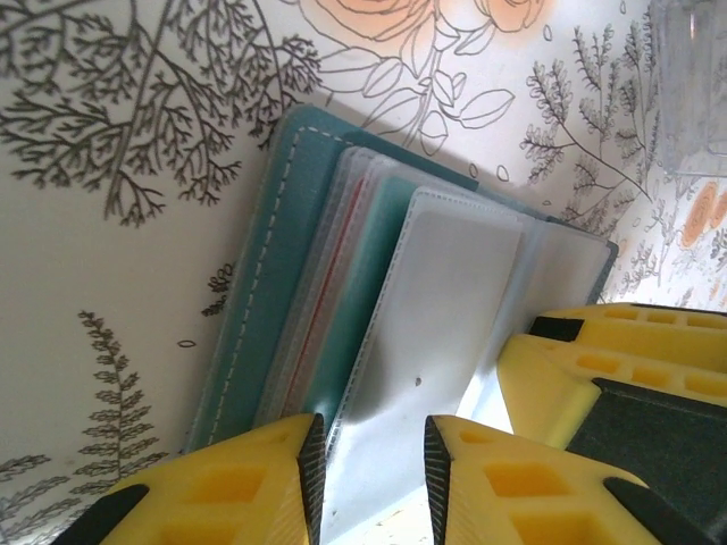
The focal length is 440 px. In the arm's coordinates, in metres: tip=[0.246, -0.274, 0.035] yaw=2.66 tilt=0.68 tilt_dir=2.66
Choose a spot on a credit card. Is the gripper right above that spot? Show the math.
Credit card: at (326, 298)
Spot straight below the gripper: (352, 413)
Error right in the picture ~ -0.002 m
Error up in the picture ~ 0.028 m
Picture right, in the arm's axes = (cos(yaw), sin(yaw)) = (cos(2.66), sin(2.66)) = (-0.886, 0.463)
Picture up, in the arm's axes = (-sin(yaw), cos(yaw)) = (-0.463, -0.886)
Move = error right * picture right + error up * picture up = -0.002 * (-0.886, 0.463) + 0.028 * (-0.463, -0.886) = (-0.011, -0.026) m
New position = tip + move = (0.246, -0.274) + (-0.011, -0.026) = (0.235, -0.300) m
Length of the move = sqrt((-0.011)**2 + (-0.026)**2) = 0.028 m
Lined up (within 0.02 m)? 0.028 >= 0.02, so no
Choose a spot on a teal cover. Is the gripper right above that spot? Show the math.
Teal cover: at (267, 261)
Spot straight below the gripper: (352, 413)
Error right in the picture ~ -0.010 m
Error up in the picture ~ 0.036 m
Picture right, in the arm's axes = (cos(yaw), sin(yaw)) = (cos(2.66), sin(2.66)) = (-0.886, 0.463)
Picture up, in the arm's axes = (-sin(yaw), cos(yaw)) = (-0.463, -0.886)
Move = error right * picture right + error up * picture up = -0.010 * (-0.886, 0.463) + 0.036 * (-0.463, -0.886) = (-0.008, -0.037) m
New position = tip + move = (0.246, -0.274) + (-0.008, -0.037) = (0.238, -0.311) m
Length of the move = sqrt((-0.008)**2 + (-0.037)**2) = 0.038 m
Lined up (within 0.02 m)? 0.038 >= 0.02, so no
